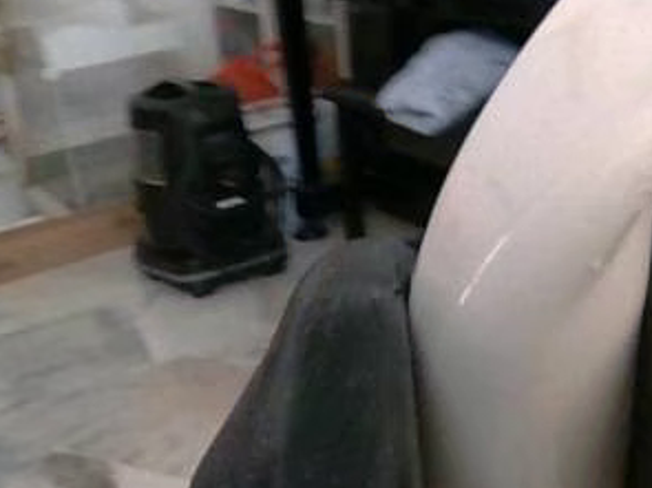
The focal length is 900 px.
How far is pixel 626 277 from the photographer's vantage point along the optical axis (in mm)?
66

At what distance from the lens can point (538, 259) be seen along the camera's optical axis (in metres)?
0.063

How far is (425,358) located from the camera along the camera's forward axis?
74mm

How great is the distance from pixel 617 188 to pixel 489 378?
18mm

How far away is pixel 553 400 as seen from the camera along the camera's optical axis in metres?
0.069

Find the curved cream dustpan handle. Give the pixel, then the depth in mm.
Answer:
(589, 208), 61 mm

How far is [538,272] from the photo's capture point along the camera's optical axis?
2.50 inches

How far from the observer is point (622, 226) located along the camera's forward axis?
0.062 meters

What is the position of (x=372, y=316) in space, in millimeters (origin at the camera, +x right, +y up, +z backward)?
(4, -6, -74)

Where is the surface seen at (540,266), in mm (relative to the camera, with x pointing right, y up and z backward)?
(15, -2, -63)

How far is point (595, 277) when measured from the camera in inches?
2.52

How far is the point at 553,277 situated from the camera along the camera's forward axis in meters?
0.063
